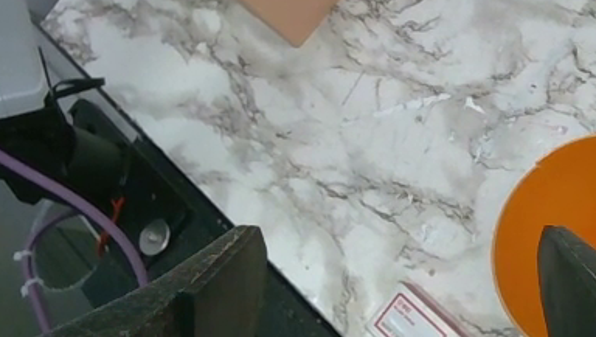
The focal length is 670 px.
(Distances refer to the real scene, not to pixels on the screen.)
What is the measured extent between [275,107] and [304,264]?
13.4 centimetres

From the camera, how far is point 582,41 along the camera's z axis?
0.418 metres

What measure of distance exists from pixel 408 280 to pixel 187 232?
7.88 inches

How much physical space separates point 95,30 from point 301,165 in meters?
0.314

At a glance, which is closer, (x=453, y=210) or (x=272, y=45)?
(x=453, y=210)

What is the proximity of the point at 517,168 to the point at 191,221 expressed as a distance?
0.267m

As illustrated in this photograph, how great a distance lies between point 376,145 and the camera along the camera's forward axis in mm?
483

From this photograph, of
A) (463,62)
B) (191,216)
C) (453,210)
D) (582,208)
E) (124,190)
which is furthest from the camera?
(124,190)

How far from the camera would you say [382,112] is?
0.489 meters

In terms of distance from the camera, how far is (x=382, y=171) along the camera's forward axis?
1.551ft

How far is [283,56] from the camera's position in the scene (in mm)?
561

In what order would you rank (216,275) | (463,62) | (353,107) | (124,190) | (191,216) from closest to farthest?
(216,275) → (463,62) → (353,107) → (191,216) → (124,190)

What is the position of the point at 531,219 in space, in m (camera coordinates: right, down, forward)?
(0.089, 0.020, 0.248)

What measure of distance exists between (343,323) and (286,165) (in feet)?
0.435

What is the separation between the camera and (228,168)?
556 mm

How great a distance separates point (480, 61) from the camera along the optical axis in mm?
456

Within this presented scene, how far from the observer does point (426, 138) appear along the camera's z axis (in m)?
0.461

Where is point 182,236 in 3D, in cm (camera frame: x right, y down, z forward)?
(-8.8, 5.3, 55.8)

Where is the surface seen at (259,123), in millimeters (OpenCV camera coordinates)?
(-28, -36, 552)

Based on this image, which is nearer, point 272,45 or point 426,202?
point 426,202

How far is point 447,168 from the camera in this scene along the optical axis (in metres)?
0.445

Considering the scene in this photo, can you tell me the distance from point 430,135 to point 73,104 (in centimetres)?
37.6

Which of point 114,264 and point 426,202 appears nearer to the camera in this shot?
point 426,202
